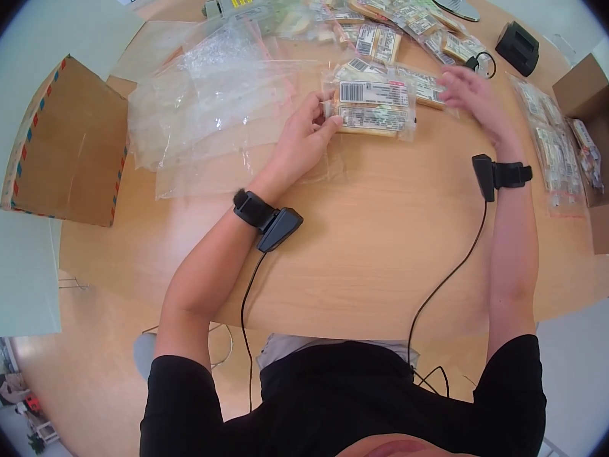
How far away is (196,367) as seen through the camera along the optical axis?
231 mm

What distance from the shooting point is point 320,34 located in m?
0.380

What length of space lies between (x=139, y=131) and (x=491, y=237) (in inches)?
25.59

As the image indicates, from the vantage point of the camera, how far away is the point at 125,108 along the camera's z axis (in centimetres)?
34.6

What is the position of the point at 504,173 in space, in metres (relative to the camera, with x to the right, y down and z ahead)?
(0.286, -0.081, 0.239)

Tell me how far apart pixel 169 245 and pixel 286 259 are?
0.233 m

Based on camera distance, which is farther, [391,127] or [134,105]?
[134,105]

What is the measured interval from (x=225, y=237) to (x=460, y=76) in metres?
0.447

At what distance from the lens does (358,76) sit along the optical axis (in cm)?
36.1

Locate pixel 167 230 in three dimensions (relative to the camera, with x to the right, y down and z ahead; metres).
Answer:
(-0.257, 0.002, 0.391)

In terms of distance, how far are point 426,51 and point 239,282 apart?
0.591m

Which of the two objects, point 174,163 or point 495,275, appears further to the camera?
point 174,163

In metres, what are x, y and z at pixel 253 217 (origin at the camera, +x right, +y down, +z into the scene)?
(-0.066, -0.015, 0.301)

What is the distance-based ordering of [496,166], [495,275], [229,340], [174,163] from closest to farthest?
1. [496,166]
2. [495,275]
3. [174,163]
4. [229,340]

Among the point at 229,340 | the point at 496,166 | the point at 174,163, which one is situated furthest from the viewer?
the point at 229,340

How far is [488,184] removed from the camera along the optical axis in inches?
10.65

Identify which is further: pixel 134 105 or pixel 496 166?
pixel 134 105

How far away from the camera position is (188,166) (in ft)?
1.216

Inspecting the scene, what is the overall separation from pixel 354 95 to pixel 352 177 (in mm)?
129

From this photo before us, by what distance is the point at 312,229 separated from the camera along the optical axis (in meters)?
0.357

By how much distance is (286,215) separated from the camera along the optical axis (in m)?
0.314

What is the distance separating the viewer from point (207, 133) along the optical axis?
0.370 metres

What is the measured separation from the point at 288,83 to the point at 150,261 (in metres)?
0.441
